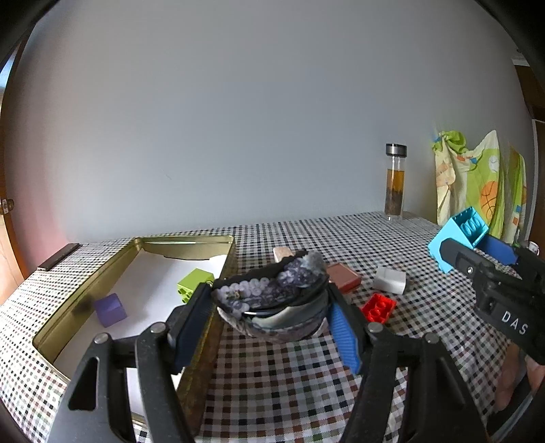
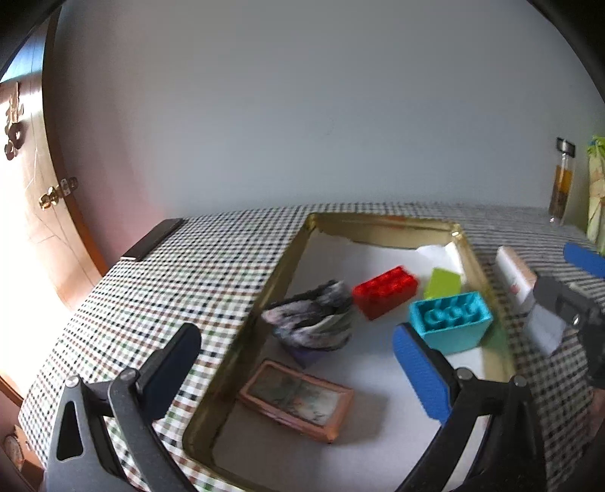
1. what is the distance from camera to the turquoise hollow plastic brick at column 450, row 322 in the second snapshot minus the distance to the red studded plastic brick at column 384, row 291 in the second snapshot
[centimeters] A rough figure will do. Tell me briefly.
Close to -6 centimeters.
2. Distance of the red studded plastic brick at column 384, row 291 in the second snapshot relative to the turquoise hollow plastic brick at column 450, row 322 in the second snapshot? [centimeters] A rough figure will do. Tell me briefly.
~7 centimeters
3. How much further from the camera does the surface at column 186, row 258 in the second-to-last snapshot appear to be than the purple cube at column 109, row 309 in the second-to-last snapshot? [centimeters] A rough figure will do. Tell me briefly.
Looks like 16 centimeters.
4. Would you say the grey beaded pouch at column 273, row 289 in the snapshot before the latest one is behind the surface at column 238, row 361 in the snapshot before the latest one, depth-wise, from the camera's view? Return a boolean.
false
